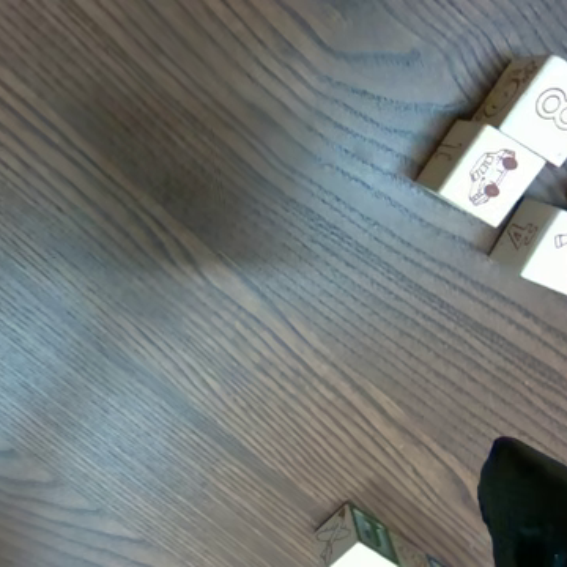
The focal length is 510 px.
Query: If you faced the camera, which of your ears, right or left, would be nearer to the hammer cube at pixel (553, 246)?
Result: left
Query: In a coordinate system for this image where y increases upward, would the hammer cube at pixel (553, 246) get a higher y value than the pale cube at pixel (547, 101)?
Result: no
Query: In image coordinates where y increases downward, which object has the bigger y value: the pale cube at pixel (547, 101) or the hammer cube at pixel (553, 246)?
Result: the hammer cube
